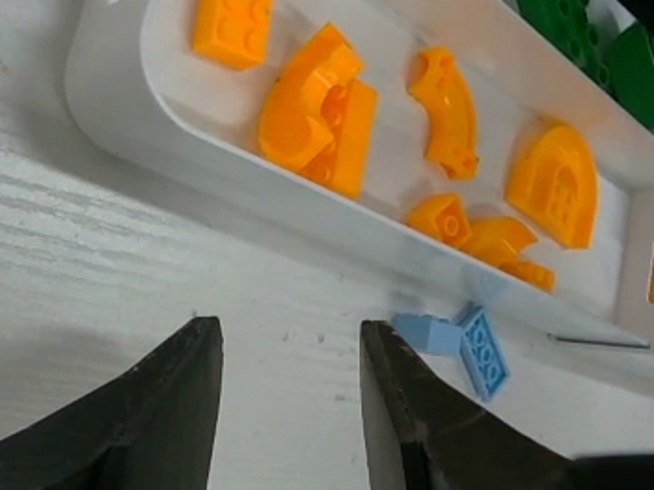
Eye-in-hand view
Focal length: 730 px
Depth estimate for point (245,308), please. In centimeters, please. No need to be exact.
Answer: 20
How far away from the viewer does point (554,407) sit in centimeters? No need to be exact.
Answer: 30
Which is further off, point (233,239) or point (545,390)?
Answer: point (545,390)
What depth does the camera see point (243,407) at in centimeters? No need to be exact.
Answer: 19
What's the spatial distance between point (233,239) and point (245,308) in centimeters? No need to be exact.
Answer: 2
